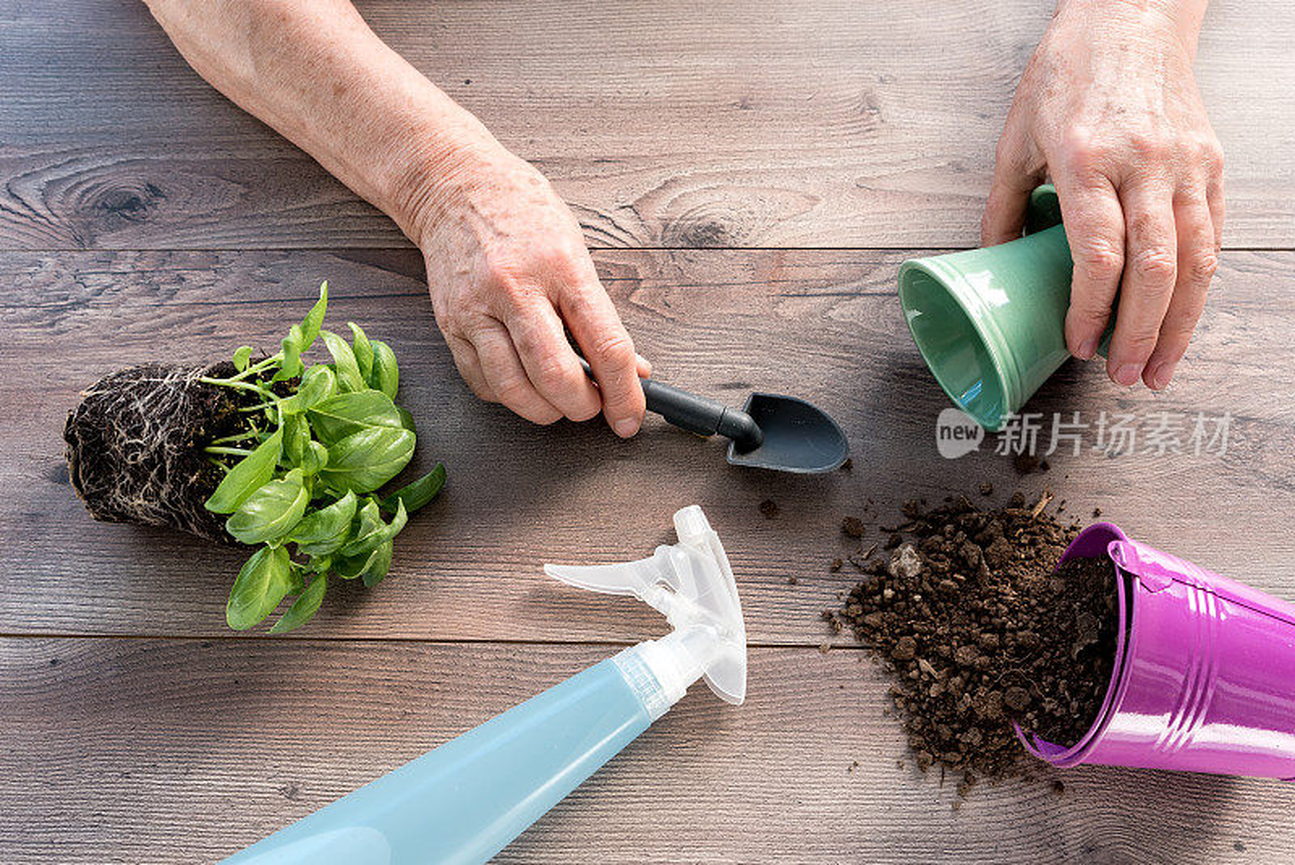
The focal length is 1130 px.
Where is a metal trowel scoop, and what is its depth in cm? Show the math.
Position in the image: (755, 426)
Opposite edges: (580, 362), (849, 452)
Size in pixels = √((849 − 580)² + (452 − 362)²) = 284 px
True size ≈ 15.4 cm
Depth = focal length × true size ÷ size in pixels = 1130 × 15.4 ÷ 284 = 61.3 cm
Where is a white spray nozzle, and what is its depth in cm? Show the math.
Position in the image: (683, 606)
Opposite edges: (648, 559), (745, 697)
Size in pixels = √((745 − 648)² + (697 − 559)²) = 169 px
True size ≈ 8.7 cm
Depth = focal length × true size ÷ size in pixels = 1130 × 8.7 ÷ 169 = 58.2 cm
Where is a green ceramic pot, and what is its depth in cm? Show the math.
Position in the image: (994, 313)
Opposite edges: (955, 400), (1049, 187)
Size in pixels = √((1049 − 955)² + (400 − 187)²) = 233 px
True size ≈ 11.7 cm
Depth = focal length × true size ÷ size in pixels = 1130 × 11.7 ÷ 233 = 56.7 cm
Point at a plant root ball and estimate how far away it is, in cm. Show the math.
Position in the image: (152, 446)
Opposite edges: (109, 522), (198, 366)
Size in pixels = √((198 − 109)² + (522 − 366)²) = 180 px
True size ≈ 8.7 cm
Depth = focal length × true size ÷ size in pixels = 1130 × 8.7 ÷ 180 = 54.6 cm
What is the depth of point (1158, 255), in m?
0.54
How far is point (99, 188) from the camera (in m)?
0.67
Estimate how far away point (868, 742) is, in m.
0.58
